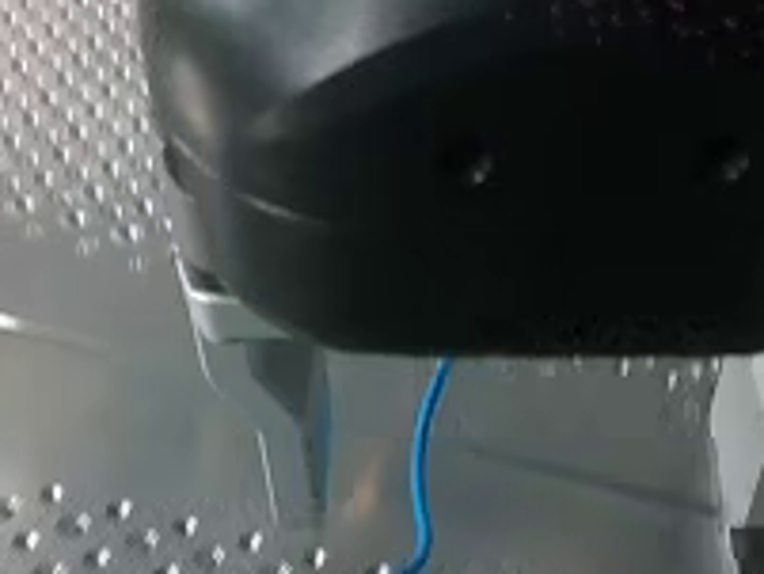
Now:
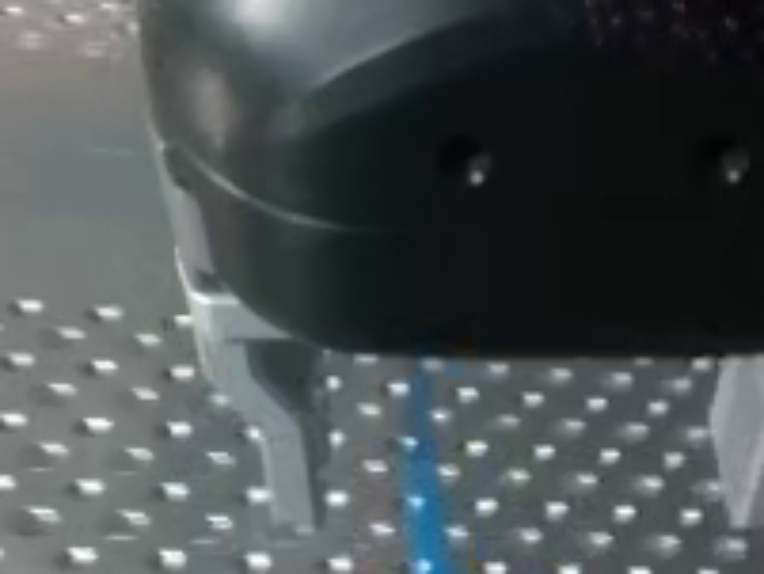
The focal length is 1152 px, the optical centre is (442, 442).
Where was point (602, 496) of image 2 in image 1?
out of view
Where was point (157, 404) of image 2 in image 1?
out of view
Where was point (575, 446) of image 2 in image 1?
out of view
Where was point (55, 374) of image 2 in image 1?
out of view
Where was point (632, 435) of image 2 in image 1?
out of view
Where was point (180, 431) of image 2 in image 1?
out of view
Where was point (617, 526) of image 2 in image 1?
out of view
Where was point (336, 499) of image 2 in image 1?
out of view
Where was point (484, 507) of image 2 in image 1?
out of view
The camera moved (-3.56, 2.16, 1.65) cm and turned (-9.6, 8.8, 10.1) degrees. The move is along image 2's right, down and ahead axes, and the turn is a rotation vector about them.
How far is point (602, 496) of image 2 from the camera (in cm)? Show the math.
Match in image 1: out of view, so can't triangulate
Depth by eye: about 31.5 cm
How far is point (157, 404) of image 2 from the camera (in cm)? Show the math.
Match in image 1: out of view, so can't triangulate
Depth by eye: about 30.0 cm
